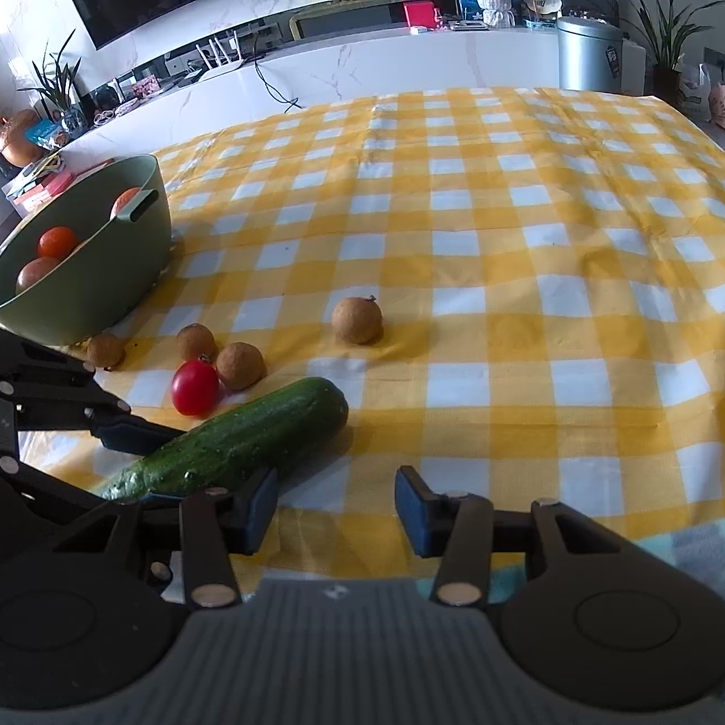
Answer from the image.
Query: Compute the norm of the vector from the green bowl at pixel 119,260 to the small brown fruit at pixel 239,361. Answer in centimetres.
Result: 13.0 cm
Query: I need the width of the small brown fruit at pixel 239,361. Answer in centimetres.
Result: 2.5 cm
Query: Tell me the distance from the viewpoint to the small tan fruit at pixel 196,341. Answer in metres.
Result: 0.236 m
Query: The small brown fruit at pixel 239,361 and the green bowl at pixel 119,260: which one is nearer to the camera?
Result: The small brown fruit
